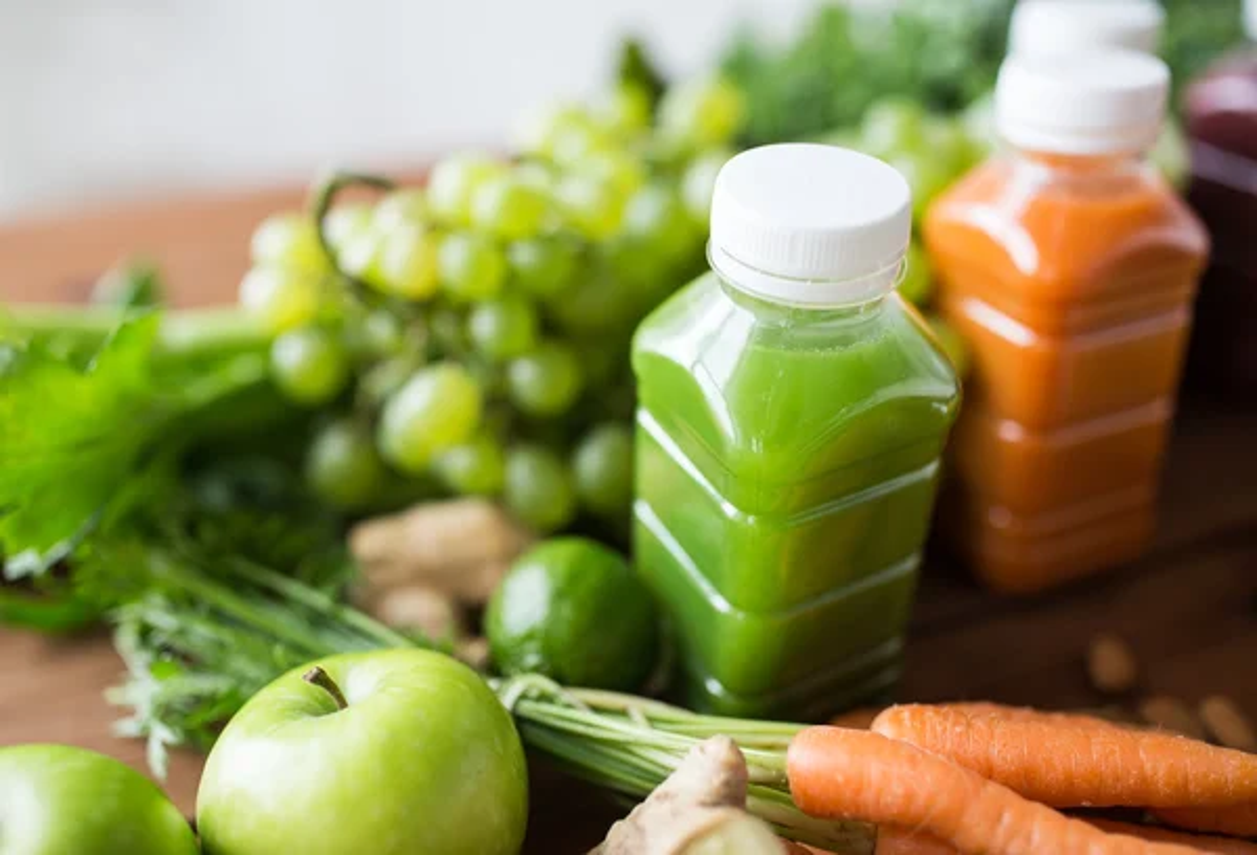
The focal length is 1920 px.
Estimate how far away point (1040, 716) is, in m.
0.457
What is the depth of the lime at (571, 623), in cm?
46.7
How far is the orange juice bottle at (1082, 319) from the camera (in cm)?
50.2
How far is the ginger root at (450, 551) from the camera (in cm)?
52.4
